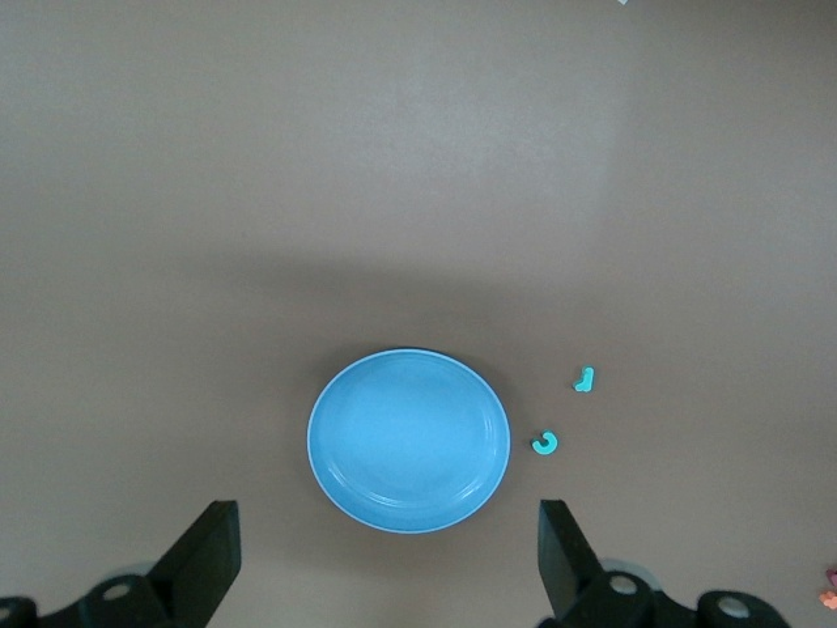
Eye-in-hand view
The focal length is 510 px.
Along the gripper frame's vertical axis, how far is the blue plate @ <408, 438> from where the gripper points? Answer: down: 3.5 in
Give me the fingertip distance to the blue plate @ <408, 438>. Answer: 14.0 in
